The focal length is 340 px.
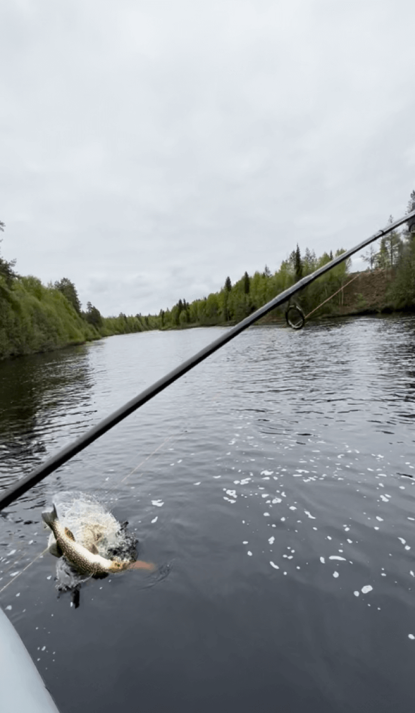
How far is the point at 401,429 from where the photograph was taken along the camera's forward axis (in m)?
13.6

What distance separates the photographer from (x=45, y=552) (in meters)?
8.52

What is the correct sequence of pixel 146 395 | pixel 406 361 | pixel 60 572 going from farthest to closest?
1. pixel 406 361
2. pixel 60 572
3. pixel 146 395

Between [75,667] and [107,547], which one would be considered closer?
[75,667]

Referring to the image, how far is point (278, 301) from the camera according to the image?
12.0ft

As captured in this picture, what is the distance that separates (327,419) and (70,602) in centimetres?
1229

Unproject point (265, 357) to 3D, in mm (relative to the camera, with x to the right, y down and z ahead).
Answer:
(6719, 158, 39594)

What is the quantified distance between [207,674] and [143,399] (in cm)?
501

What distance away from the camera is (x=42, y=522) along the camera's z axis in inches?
393

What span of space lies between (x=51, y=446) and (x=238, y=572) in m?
12.5

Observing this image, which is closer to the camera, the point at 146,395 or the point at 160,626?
the point at 146,395

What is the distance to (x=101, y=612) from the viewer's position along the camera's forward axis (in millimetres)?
6387

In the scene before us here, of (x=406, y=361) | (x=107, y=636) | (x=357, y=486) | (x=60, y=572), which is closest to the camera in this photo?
(x=107, y=636)

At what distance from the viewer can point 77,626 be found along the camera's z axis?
6.13 m

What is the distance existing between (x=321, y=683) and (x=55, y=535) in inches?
220

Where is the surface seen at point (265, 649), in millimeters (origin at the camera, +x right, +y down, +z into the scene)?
(912, 4612, 5375)

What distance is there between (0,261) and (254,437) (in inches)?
2938

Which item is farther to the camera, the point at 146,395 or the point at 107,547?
the point at 107,547

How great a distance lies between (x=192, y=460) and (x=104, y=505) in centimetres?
376

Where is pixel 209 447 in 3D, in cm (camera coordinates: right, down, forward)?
(8, 377, 1414)

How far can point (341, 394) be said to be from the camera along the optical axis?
19.7 m

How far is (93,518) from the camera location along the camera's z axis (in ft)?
29.9

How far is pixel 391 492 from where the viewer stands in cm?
933
